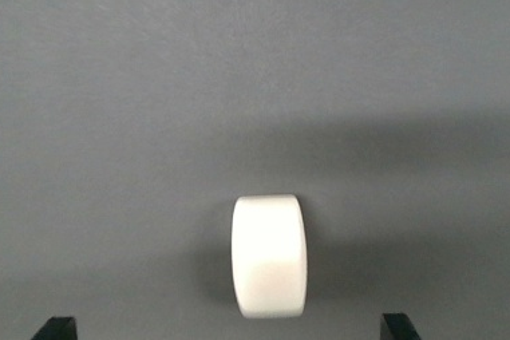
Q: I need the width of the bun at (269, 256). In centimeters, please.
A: 3.7 centimeters
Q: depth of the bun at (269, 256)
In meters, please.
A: 0.253 meters
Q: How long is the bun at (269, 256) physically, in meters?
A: 0.062 meters
